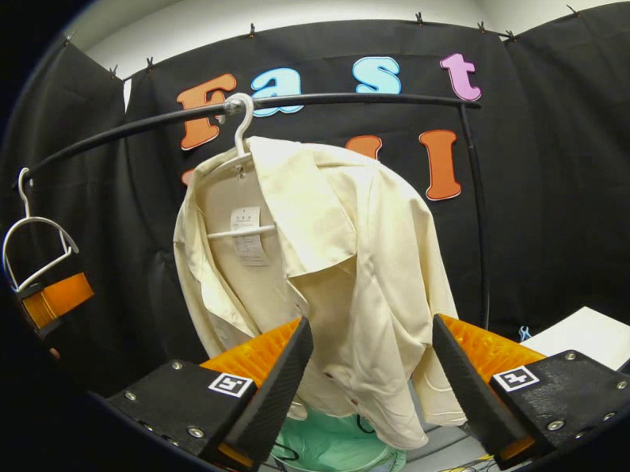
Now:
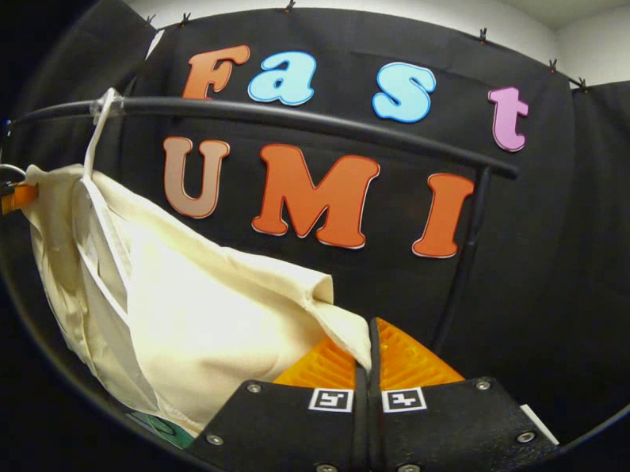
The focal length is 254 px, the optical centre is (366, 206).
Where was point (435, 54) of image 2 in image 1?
[389, 43]
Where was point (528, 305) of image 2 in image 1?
[537, 218]
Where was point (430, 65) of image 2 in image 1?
[389, 53]
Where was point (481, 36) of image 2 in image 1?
[418, 19]
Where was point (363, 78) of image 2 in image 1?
[342, 76]
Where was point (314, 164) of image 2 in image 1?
hidden
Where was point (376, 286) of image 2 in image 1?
hidden
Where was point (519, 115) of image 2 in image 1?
[469, 73]
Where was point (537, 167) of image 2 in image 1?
[498, 107]
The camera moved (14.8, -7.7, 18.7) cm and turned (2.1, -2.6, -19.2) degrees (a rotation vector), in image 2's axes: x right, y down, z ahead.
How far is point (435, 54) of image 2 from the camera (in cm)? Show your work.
In image 1: (389, 43)
Lens distortion: too large to triangulate
Depth ≈ 75.2 cm
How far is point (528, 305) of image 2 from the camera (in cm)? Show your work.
In image 1: (537, 218)
Lens distortion: too large to triangulate
Depth ≈ 81.1 cm
